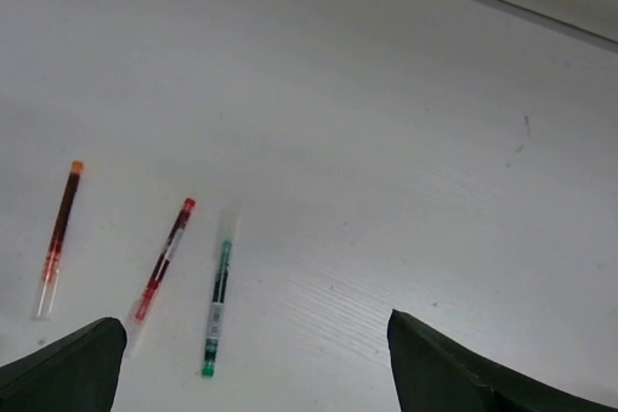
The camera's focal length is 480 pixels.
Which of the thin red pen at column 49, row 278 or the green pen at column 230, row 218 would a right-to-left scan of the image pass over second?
the thin red pen
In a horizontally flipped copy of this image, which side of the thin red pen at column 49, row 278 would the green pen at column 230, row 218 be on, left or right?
left
